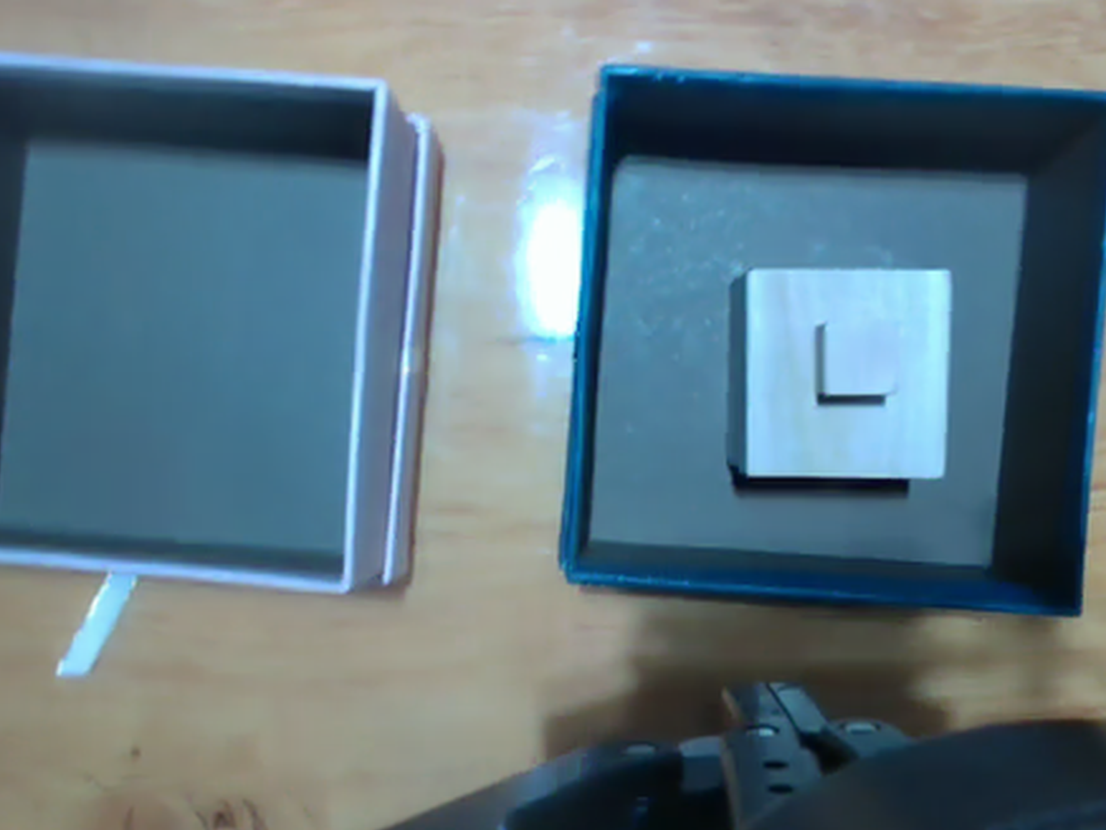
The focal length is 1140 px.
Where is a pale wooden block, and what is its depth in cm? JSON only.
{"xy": [841, 330], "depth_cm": 32.1}
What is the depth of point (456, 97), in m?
0.404
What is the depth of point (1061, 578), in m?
0.339
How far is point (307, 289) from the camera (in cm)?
40.3
